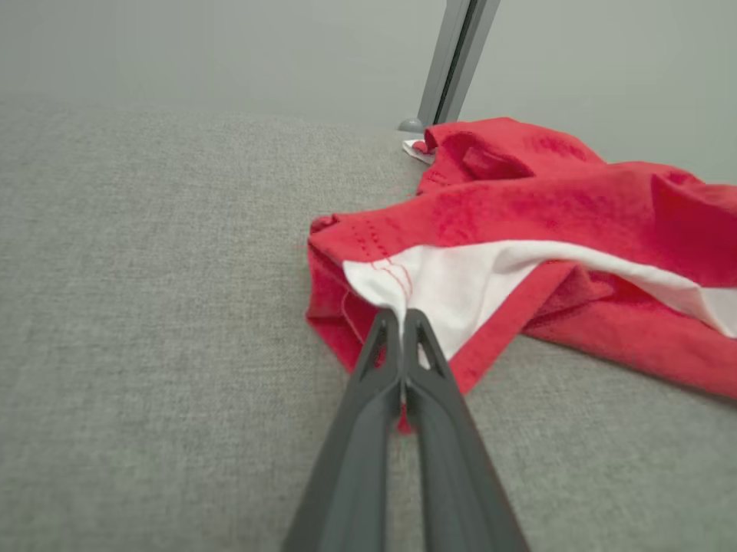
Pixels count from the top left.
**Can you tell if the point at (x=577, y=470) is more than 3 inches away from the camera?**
yes

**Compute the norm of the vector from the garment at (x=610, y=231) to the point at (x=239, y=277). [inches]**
6.1 inches

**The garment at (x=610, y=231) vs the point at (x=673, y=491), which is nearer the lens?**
the point at (x=673, y=491)

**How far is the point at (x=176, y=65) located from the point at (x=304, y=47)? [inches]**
6.4 inches

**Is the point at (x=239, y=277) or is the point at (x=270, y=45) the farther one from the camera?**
the point at (x=270, y=45)

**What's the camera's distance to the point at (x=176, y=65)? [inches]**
20.2 inches

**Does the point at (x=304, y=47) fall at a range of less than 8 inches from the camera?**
no

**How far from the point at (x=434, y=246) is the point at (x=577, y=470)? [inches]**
3.6 inches

